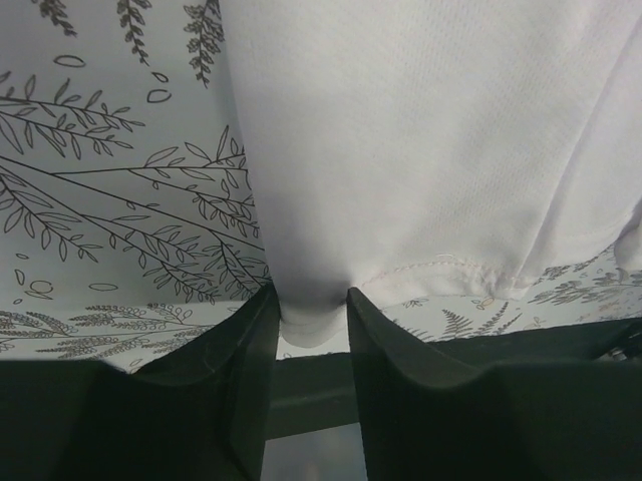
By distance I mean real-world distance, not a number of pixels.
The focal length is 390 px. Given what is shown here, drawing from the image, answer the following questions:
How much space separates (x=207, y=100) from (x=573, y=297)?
24.9 centimetres

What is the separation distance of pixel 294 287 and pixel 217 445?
8.5 centimetres

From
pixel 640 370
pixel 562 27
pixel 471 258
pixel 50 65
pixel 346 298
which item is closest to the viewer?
pixel 640 370

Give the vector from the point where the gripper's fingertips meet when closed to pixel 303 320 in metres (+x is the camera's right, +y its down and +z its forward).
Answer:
(-0.003, 0.013, 0.014)

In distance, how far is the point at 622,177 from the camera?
149 millimetres

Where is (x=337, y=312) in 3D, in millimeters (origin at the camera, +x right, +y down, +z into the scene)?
(10, 29, 167)

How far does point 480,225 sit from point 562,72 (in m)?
0.06

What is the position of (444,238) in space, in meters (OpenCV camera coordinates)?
(0.050, -0.002, 0.150)

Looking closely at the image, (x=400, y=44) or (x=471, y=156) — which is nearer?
(x=400, y=44)

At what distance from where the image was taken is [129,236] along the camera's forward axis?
11.1cm

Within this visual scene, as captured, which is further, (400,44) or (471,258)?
(471,258)

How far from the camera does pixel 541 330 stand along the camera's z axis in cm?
27.1

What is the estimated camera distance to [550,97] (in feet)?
0.36

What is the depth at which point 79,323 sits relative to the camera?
0.13 metres

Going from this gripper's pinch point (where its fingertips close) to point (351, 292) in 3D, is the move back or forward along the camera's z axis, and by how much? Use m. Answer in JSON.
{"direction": "back", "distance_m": 0.018}

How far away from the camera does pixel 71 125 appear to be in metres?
0.08

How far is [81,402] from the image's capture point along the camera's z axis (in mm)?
31

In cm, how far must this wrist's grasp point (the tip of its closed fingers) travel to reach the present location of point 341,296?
1.5

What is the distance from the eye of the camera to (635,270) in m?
0.22

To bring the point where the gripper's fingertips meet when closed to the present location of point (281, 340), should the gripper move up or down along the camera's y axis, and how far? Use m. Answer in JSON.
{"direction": "down", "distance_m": 0.026}

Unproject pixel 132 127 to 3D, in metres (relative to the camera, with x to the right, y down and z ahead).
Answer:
(-0.041, -0.026, 0.088)

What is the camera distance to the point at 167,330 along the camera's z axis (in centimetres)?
15.0

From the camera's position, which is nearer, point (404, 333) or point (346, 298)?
point (404, 333)

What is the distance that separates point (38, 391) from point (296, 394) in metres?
0.22

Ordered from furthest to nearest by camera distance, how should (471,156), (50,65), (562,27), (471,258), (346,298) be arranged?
(471,258) → (346,298) → (471,156) → (562,27) → (50,65)

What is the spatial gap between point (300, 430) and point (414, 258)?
19.7cm

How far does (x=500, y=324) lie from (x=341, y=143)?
0.622ft
